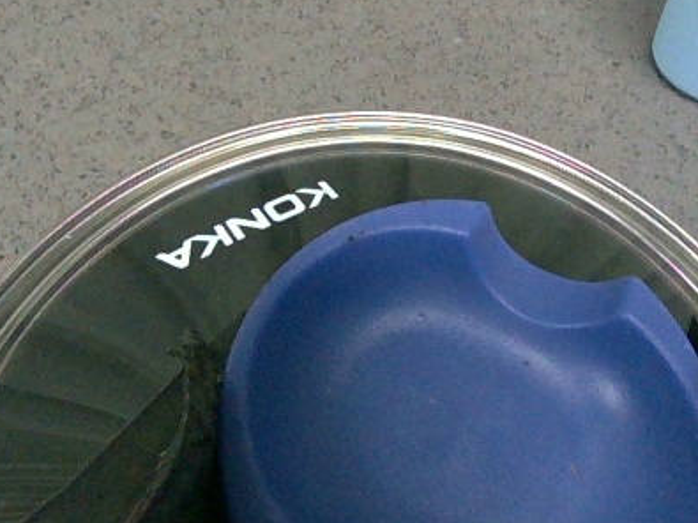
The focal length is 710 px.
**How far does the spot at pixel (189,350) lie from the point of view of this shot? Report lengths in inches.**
3.6 inches

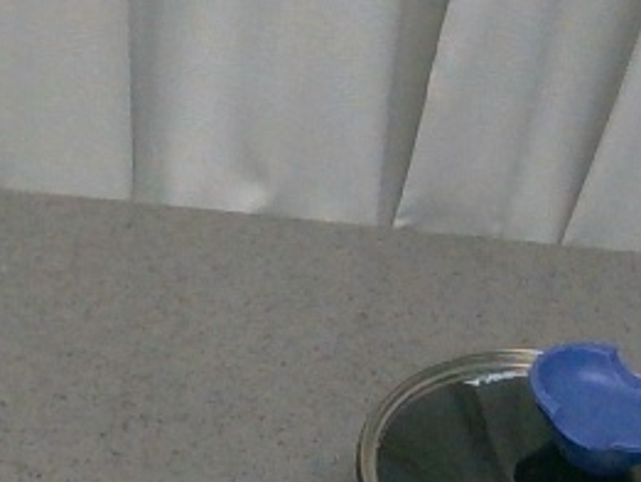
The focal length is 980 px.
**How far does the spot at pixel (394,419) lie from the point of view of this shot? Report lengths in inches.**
16.5 inches

